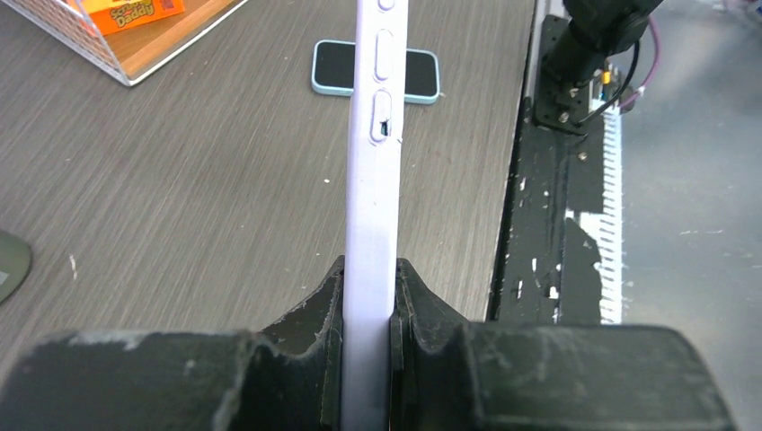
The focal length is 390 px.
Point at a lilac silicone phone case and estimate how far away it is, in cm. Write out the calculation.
Pixel: (376, 120)
Edges: (347, 214), (397, 216)
Size in the image = sqrt((397 - 347)^2 + (216 - 214)^2) = 50 px
Real size: about 1.1 cm
Distance = focal length * real size / size in the image = 390 * 1.1 / 50 = 8.6 cm
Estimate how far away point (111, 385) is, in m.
0.031
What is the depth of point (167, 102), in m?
0.420
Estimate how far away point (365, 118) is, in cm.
8.8
